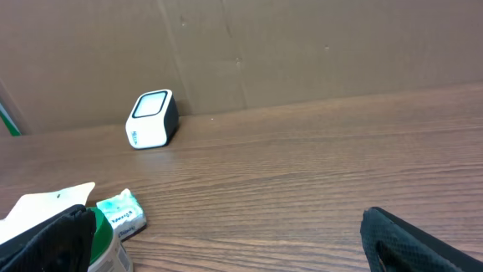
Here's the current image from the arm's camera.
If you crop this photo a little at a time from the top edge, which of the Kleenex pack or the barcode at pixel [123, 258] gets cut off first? The Kleenex pack.
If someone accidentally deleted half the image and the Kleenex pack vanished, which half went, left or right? Left.
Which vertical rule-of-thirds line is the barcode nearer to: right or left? Left.
